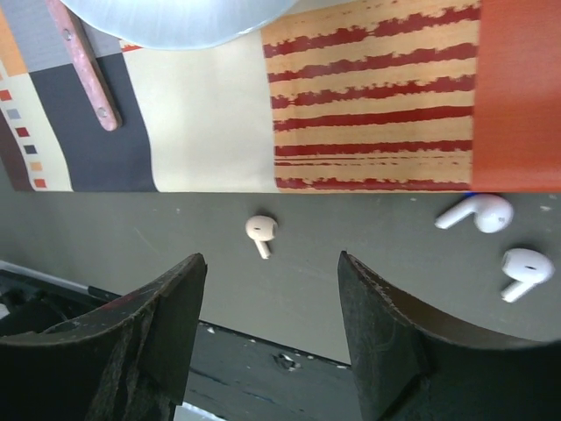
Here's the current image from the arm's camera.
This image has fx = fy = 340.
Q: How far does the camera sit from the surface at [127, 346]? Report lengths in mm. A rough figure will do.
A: about 70 mm
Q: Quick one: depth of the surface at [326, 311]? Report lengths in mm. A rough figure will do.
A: about 227 mm
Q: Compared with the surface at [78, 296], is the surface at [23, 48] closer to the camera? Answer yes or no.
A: yes
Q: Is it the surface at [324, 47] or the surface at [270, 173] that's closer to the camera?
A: the surface at [324, 47]
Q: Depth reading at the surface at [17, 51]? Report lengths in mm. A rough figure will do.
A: about 232 mm
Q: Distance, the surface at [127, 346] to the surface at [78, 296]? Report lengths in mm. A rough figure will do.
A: about 325 mm
